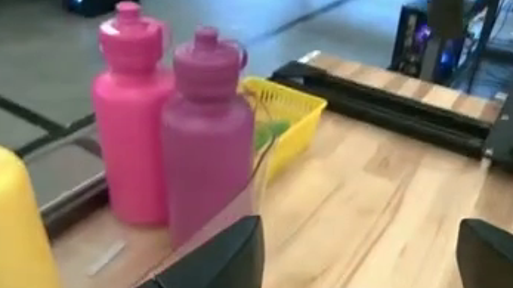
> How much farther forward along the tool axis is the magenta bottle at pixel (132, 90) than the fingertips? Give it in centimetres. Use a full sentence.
Moving straight along its axis, the tool tip reaches the level of the magenta bottle at pixel (132, 90) after 27.2 centimetres.
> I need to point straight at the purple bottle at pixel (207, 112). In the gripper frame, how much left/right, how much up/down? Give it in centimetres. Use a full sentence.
The alignment correction needed for the purple bottle at pixel (207, 112) in the gripper's own frame is 9.6 centimetres to the left and 3.5 centimetres down.
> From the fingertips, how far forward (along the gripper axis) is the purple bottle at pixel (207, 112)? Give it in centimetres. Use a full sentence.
The along-axis distance from the fingertips to the purple bottle at pixel (207, 112) works out to 24.4 centimetres.
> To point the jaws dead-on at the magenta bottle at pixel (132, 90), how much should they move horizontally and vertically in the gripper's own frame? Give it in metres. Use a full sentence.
The sideways and vertical offset from the gripper's axis to the magenta bottle at pixel (132, 90) is 0.161 metres to the left and 0.025 metres down.
